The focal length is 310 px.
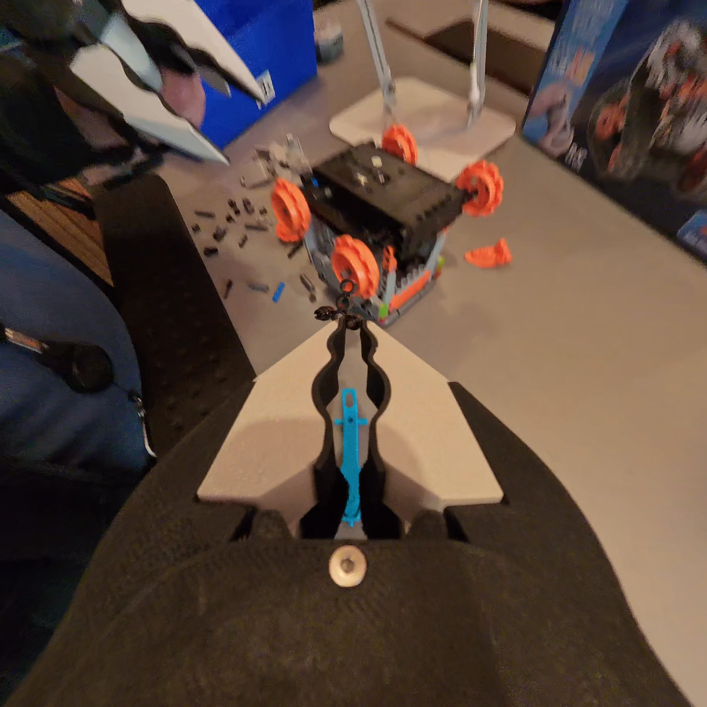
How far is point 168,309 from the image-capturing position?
0.321 m

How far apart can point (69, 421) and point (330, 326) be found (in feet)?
0.649

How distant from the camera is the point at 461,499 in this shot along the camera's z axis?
0.209 ft

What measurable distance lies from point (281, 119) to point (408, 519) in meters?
0.605

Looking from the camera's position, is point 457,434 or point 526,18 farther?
point 526,18

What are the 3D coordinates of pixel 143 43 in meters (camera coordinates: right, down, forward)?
(-0.142, -0.209, 0.209)

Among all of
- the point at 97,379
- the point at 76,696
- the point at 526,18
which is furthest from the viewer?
the point at 526,18

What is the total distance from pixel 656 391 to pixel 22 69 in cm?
58.4

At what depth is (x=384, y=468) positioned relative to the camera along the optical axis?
0.070 metres

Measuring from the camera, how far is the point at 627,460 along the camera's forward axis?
0.228 metres

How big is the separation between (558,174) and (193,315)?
0.440 metres

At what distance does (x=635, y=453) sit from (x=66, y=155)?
0.572m

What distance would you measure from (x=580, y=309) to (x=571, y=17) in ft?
0.935

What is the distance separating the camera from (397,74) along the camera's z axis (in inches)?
20.04

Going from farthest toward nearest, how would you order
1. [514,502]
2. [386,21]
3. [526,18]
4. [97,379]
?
[386,21]
[526,18]
[97,379]
[514,502]

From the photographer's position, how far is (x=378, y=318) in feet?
0.929

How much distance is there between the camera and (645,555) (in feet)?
0.668

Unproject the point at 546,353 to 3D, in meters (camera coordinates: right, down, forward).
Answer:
(0.169, 0.001, 0.272)

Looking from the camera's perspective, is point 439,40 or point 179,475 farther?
point 439,40

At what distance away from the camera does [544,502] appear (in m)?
0.063

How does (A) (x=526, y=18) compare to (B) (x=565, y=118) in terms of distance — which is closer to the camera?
(B) (x=565, y=118)

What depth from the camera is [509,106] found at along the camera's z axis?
0.434 meters

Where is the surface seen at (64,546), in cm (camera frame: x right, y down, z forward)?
(-16.0, 10.7, 17.1)
